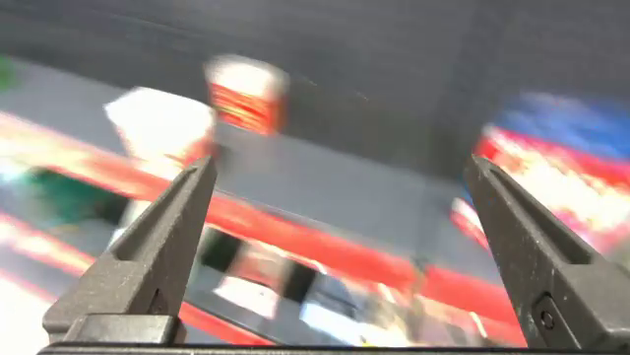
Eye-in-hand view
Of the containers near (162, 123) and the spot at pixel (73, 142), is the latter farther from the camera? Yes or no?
yes
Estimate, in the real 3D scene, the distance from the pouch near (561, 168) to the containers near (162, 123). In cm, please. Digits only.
37.9
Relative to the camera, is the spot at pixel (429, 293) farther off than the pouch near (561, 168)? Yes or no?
yes
